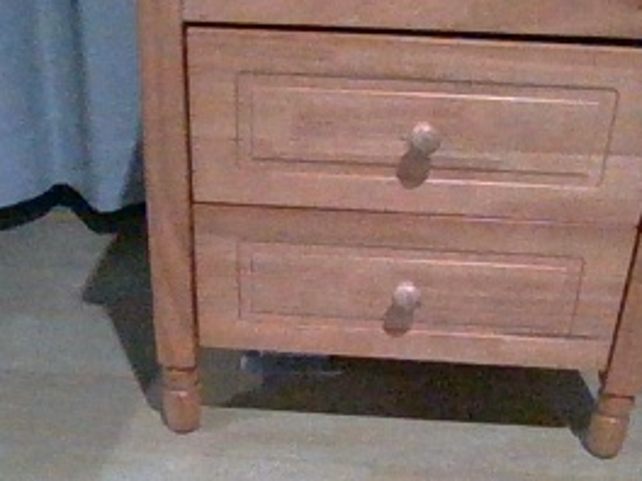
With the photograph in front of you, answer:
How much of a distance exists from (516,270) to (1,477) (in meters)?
0.50

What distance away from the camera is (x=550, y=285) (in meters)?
0.83

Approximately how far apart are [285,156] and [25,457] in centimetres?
38.1

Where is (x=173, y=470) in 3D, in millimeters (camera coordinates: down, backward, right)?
(215, -888, -137)

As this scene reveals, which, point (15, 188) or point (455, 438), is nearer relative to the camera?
point (455, 438)

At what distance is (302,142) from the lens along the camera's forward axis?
0.79m

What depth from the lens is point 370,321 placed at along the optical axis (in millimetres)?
849

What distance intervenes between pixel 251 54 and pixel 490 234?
0.793 feet

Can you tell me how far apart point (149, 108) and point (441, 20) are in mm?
231

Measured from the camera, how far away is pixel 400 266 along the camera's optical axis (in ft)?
2.71

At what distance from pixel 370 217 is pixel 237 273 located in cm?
12.4

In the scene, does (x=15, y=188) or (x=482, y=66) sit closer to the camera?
(x=482, y=66)

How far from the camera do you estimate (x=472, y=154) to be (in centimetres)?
78.6

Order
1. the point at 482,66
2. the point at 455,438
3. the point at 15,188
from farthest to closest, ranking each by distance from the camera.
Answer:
1. the point at 15,188
2. the point at 455,438
3. the point at 482,66

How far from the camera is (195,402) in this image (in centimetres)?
90.0

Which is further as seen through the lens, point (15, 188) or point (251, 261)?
point (15, 188)

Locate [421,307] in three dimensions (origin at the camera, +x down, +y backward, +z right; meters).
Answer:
(0.059, -0.842, 0.087)

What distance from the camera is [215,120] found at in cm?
78.1

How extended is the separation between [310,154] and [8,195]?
58.5 cm

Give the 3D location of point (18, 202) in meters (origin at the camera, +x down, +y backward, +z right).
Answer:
(-0.051, -1.362, -0.422)

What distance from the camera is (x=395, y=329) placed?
0.85 metres

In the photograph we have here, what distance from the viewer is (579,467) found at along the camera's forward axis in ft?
2.99

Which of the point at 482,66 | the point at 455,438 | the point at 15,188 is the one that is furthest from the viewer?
the point at 15,188
